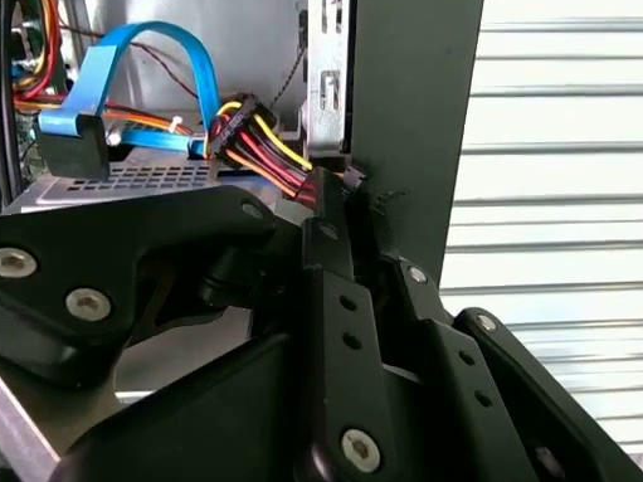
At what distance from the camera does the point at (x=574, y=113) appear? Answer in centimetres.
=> I'd estimate 33.9 centimetres.
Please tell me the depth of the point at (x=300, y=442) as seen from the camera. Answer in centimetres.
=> Depth: 6.6 centimetres.
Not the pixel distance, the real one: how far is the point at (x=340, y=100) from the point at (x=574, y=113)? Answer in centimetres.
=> Looks like 25.2 centimetres.
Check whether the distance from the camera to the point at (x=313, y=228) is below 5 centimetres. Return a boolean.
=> False
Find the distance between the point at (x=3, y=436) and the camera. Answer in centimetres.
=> I'd estimate 6.4 centimetres.
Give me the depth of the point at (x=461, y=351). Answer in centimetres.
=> Maybe 9.7 centimetres.
